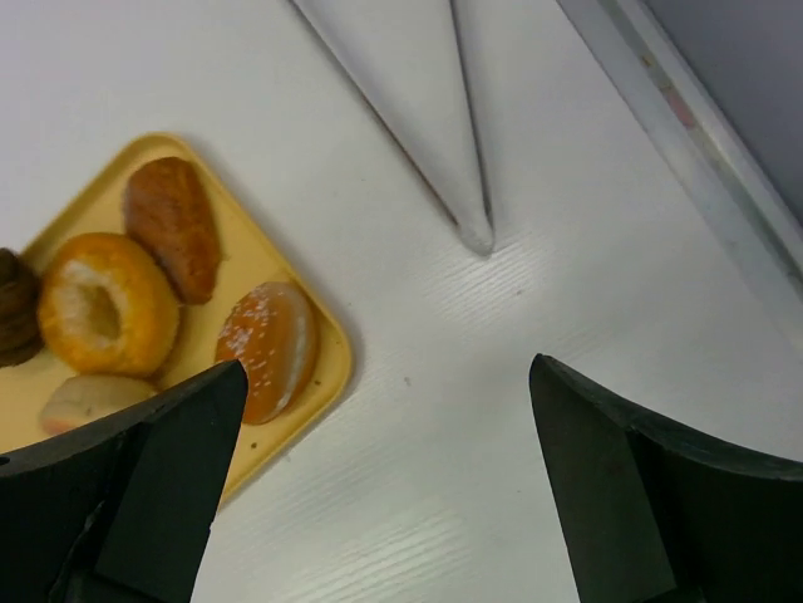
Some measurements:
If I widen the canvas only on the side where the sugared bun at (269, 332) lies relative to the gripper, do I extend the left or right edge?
left
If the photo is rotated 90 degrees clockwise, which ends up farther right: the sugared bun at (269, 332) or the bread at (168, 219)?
the bread
